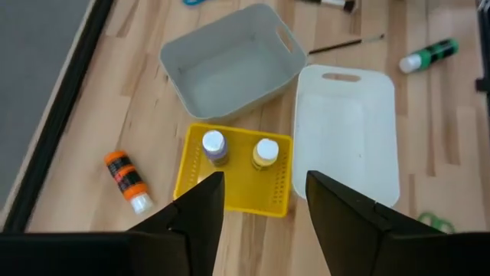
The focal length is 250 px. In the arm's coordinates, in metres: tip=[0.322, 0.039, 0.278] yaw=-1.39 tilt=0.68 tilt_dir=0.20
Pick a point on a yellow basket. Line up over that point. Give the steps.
Yellow basket: pixel (256, 188)
Going straight down, the gripper lands at: (257, 212)
Gap right in the picture ≈ 0.000 m
Gap up in the picture ≈ 0.039 m
Picture right, in the arm's axes = (cos(yaw), sin(yaw)) = (cos(-1.39), sin(-1.39)) = (0.180, -0.984)
Picture up, in the arm's axes = (-sin(yaw), cos(yaw)) = (0.984, 0.180)
Move = gap right * picture right + gap up * picture up = 0.000 * (0.180, -0.984) + 0.039 * (0.984, 0.180) = (0.038, 0.007) m
Target = tip + move = (0.322, 0.039) + (0.038, 0.007) = (0.360, 0.046) m
Distance to move = sqrt(0.038^2 + 0.007^2) = 0.039 m
Lined up before moving (within 0.02 m)? 0.039 >= 0.02, so no
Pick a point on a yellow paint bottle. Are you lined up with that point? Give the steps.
Yellow paint bottle: pixel (266, 149)
Going straight down, the gripper lands at: (257, 212)
Gap right in the picture ≈ 0.011 m
Gap up in the picture ≈ 0.072 m
Picture right, in the arm's axes = (cos(yaw), sin(yaw)) = (cos(-1.39), sin(-1.39)) = (0.180, -0.984)
Picture up, in the arm's axes = (-sin(yaw), cos(yaw)) = (0.984, 0.180)
Move = gap right * picture right + gap up * picture up = 0.011 * (0.180, -0.984) + 0.072 * (0.984, 0.180) = (0.073, 0.002) m
Target = tip + move = (0.322, 0.039) + (0.073, 0.002) = (0.395, 0.041) m
Distance to move = sqrt(0.073^2 + 0.002^2) = 0.073 m
Lined up (within 0.02 m)? 0.073 >= 0.02, so no
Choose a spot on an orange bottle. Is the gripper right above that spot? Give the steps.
Orange bottle: pixel (133, 188)
Going straight down, the gripper lands at: (257, 212)
Gap right in the picture ≈ -0.180 m
Gap up in the picture ≈ 0.035 m
Picture right, in the arm's axes = (cos(yaw), sin(yaw)) = (cos(-1.39), sin(-1.39)) = (0.180, -0.984)
Picture up, in the arm's axes = (-sin(yaw), cos(yaw)) = (0.984, 0.180)
Move = gap right * picture right + gap up * picture up = -0.180 * (0.180, -0.984) + 0.035 * (0.984, 0.180) = (0.002, 0.183) m
Target = tip + move = (0.322, 0.039) + (0.002, 0.183) = (0.324, 0.222) m
Distance to move = sqrt(0.002^2 + 0.183^2) = 0.183 m
Lined up (within 0.02 m)? 0.183 >= 0.02, so no
